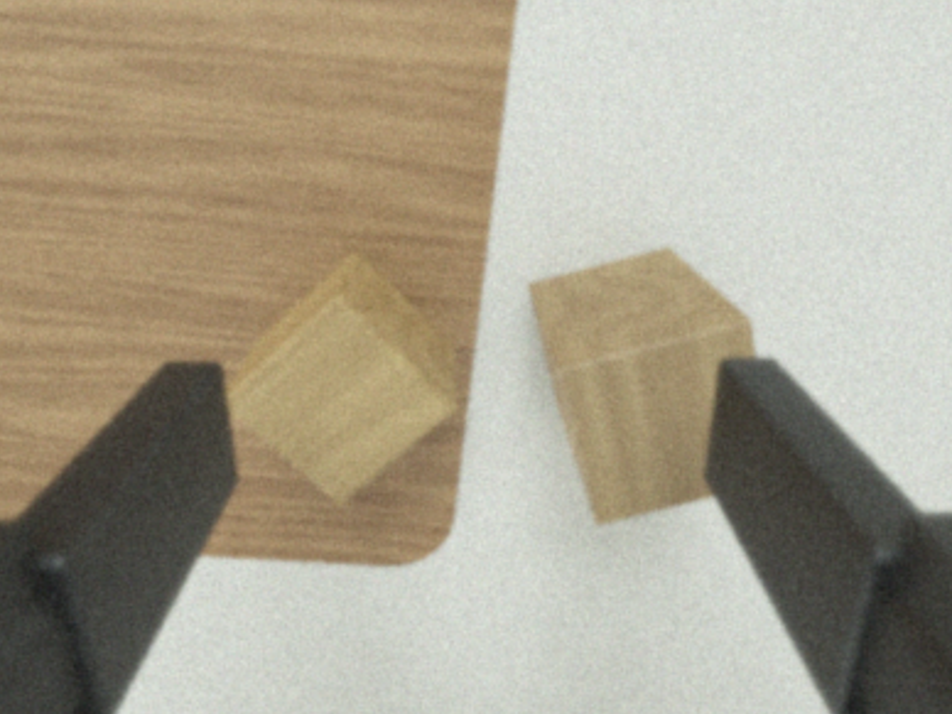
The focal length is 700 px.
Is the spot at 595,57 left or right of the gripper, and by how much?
2.6cm to the right.

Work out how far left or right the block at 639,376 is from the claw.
2.9cm to the right.

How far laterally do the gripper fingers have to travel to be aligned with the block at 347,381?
2.4cm to the left.

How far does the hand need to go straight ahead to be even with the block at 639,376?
2.6cm.

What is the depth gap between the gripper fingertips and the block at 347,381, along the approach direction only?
3.8cm.

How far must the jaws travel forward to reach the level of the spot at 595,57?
7.3cm.

